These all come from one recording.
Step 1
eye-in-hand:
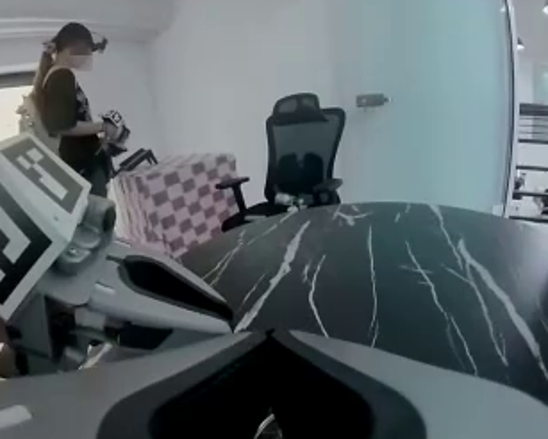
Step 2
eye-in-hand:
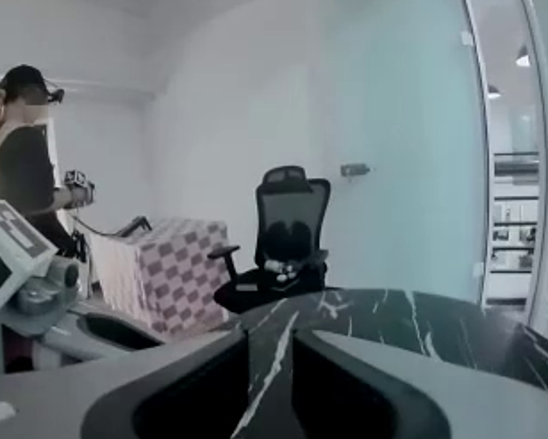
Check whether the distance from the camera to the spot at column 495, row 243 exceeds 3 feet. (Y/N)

Y

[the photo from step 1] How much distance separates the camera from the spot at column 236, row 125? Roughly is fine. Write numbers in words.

Seven feet

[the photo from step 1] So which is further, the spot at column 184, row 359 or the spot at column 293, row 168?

The spot at column 293, row 168

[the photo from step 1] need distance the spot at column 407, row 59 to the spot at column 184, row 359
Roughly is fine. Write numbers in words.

Six feet

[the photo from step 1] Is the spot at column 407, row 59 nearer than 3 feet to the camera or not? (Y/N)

N

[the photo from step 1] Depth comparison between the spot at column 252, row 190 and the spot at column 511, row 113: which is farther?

The spot at column 252, row 190

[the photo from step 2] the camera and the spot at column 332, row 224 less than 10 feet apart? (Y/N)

Y

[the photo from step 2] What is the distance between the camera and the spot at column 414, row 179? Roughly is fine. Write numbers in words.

Five feet

